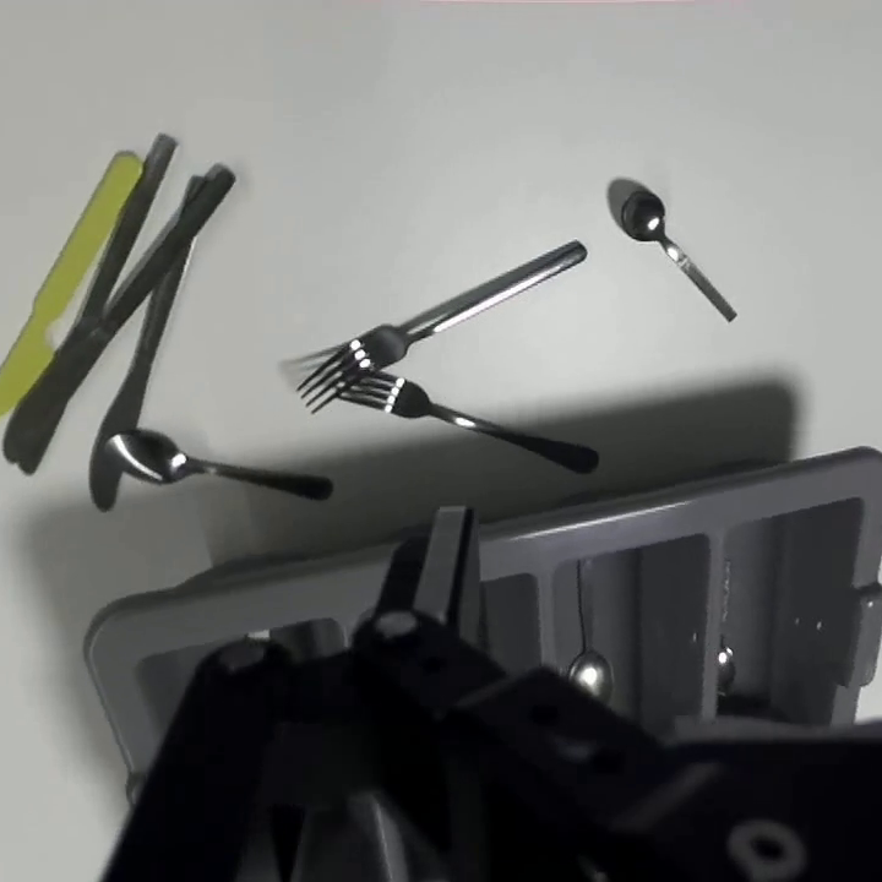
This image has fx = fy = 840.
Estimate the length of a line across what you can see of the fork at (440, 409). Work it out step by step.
Actual size ~ 18.7 cm
Endpoints: (353, 383), (598, 458)
Apparent size = sqrt((598 - 353)**2 + (458 - 383)**2) = 256 px
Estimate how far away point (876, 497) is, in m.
0.596
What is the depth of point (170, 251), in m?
0.470
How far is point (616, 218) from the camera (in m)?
0.550
